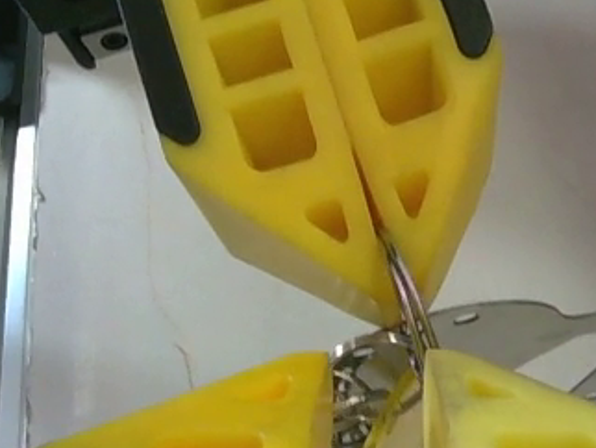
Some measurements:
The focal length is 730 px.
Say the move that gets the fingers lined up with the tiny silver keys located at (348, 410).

0.5 cm left; 2.4 cm down

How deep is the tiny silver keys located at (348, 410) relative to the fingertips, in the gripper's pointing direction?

1.8 cm

